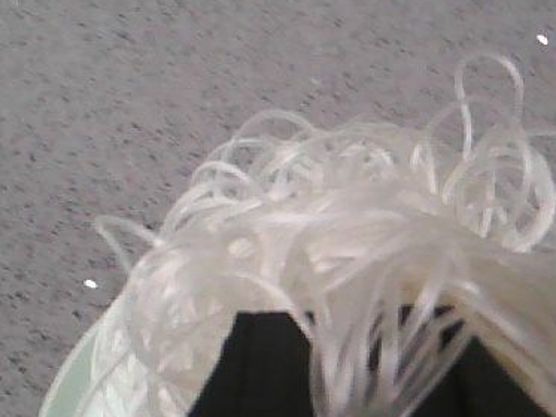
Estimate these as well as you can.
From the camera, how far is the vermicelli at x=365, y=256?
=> 11.9 centimetres
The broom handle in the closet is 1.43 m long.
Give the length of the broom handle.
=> The broom handle is 1.43 m long.
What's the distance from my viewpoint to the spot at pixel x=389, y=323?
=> 10.1 centimetres
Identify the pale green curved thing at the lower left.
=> It looks like the rim of a plate or bowl.
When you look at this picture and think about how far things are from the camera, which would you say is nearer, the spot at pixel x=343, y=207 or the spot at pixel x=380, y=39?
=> the spot at pixel x=343, y=207
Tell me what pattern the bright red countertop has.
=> It's grey, not red, with speckles.
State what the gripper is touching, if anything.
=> Thin whitish noodle-like strands.
